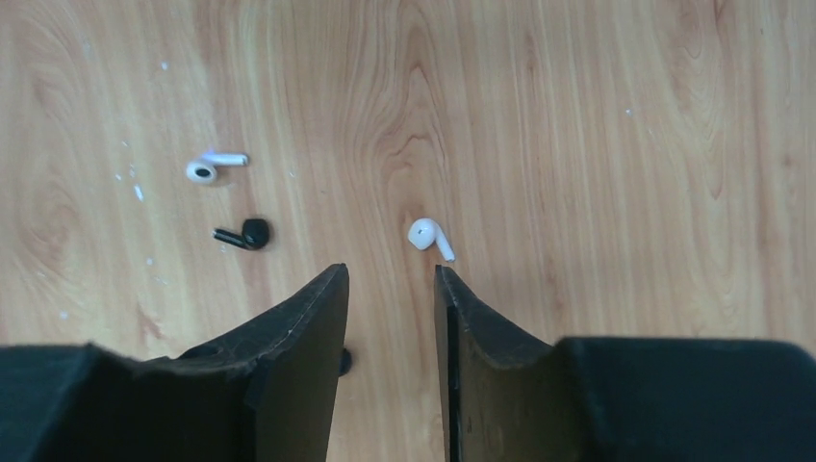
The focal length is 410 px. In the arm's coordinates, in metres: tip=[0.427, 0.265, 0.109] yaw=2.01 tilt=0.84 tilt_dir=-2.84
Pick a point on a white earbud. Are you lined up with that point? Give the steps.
White earbud: at (426, 233)
Going straight down, the gripper lands at: (371, 253)
Offset right in the image ≈ 0.031 m
Offset up in the image ≈ 0.012 m
Image right, in the arm's axes = (cos(yaw), sin(yaw)) = (cos(2.01), sin(2.01)) = (-0.425, 0.905)
Image up, in the arm's axes = (-sin(yaw), cos(yaw)) = (-0.905, -0.425)
Move = offset right × image right + offset up × image up = 0.031 × (-0.425, 0.905) + 0.012 × (-0.905, -0.425) = (-0.024, 0.023) m
Target = tip + move = (0.427, 0.265) + (-0.024, 0.023) = (0.403, 0.288) m
Distance to move = √((-0.024)² + 0.023²) = 0.033 m
Lined up (within 0.02 m)? 0.033 ≥ 0.02, so no
